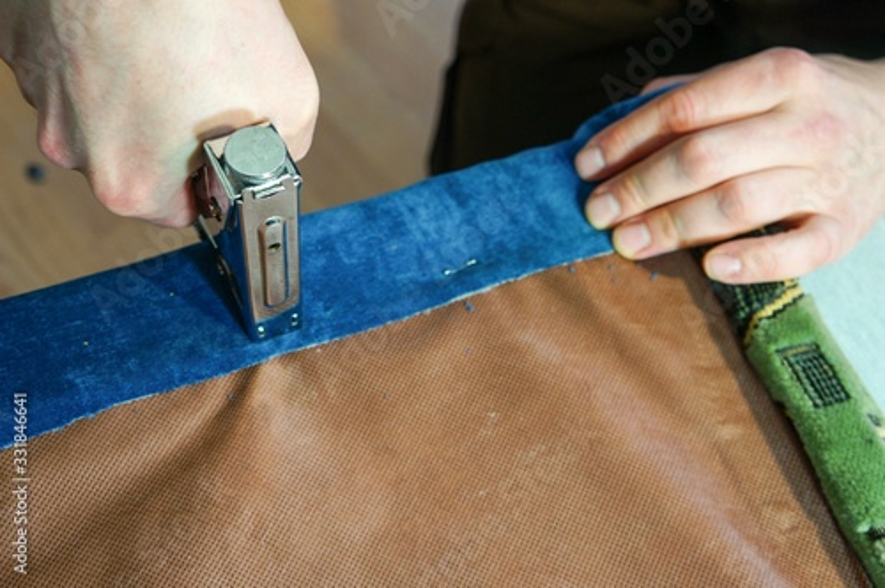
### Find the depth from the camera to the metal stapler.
~395 mm.

